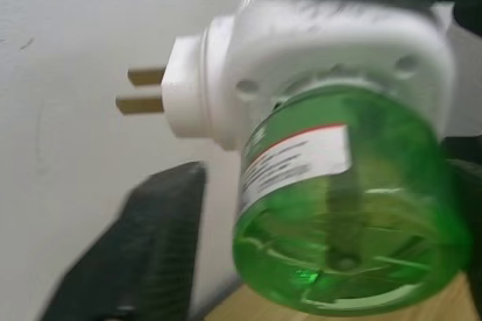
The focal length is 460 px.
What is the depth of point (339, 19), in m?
0.09
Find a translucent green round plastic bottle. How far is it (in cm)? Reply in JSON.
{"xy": [351, 229], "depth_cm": 7.7}
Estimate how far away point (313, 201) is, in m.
0.07
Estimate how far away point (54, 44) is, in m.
0.16
